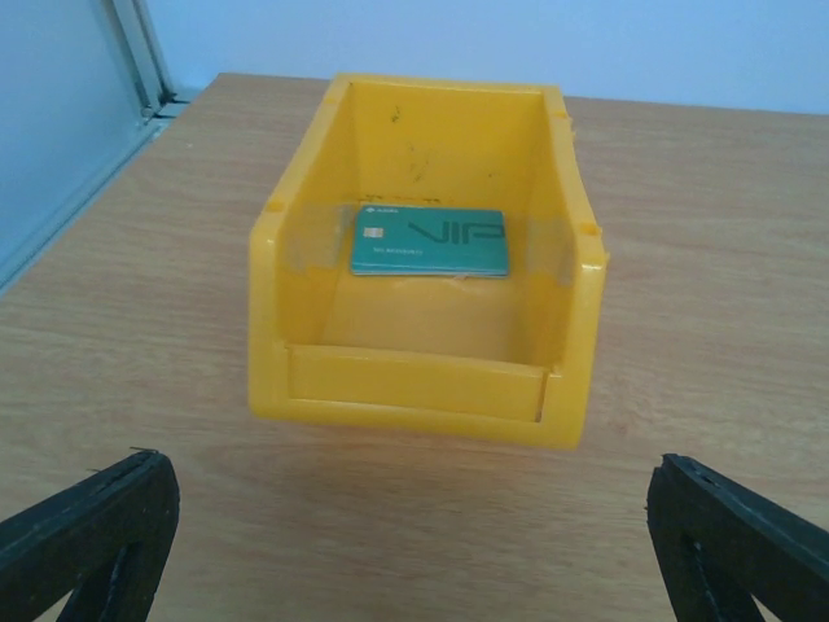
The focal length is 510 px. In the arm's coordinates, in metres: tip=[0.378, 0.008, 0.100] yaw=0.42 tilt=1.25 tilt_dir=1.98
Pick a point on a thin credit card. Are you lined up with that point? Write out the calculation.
Thin credit card: pixel (398, 240)
Spot straight below the gripper: below the image
Offset right in the image ≈ -0.008 m
Offset up in the image ≈ 0.186 m
Image right, in the arm's axes = (cos(yaw), sin(yaw)) = (cos(0.42), sin(0.42)) = (0.913, 0.408)
Image up, in the arm's axes = (-sin(yaw), cos(yaw)) = (-0.408, 0.913)
Move = offset right × image right + offset up × image up = -0.008 × (0.913, 0.408) + 0.186 × (-0.408, 0.913) = (-0.083, 0.167) m
New position = tip + move = (0.378, 0.008) + (-0.083, 0.167) = (0.295, 0.175) m
Distance to move = √((-0.083)² + 0.167²) = 0.186 m
Lined up (within 0.02 m)? 0.186 ≥ 0.02, so no
